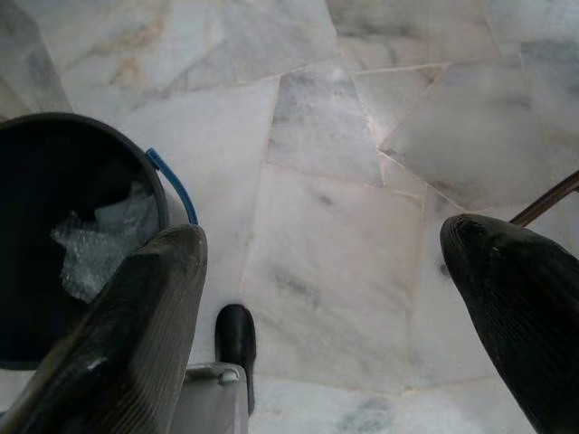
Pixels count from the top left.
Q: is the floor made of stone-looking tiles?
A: yes, it is
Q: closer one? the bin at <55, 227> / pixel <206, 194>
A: the bin at <55, 227>
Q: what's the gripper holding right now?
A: nothing, it's empty
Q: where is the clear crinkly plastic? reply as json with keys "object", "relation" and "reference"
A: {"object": "clear crinkly plastic", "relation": "in", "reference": "black bucket"}
